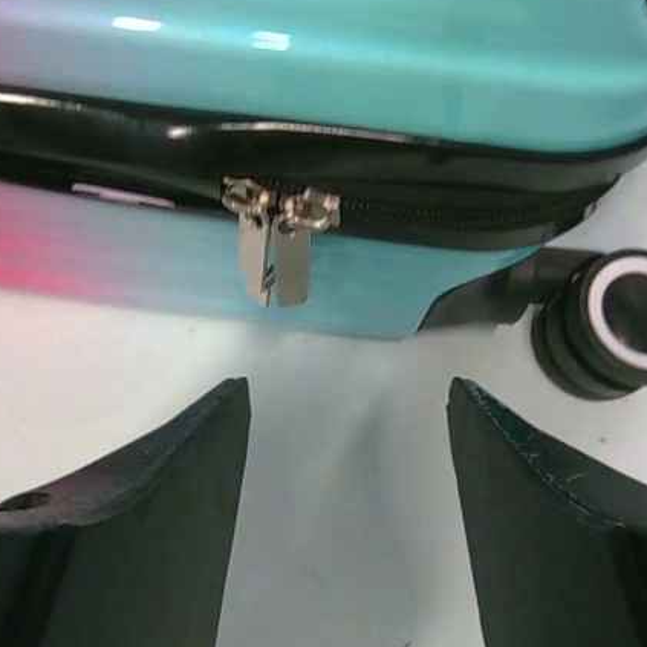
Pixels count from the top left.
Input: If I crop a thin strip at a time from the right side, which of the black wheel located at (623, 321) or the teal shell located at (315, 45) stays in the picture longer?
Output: The teal shell
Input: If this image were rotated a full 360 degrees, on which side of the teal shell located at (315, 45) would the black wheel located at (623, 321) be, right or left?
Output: Right
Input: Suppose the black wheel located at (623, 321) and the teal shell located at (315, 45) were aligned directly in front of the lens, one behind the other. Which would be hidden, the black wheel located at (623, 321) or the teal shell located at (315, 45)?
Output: The black wheel
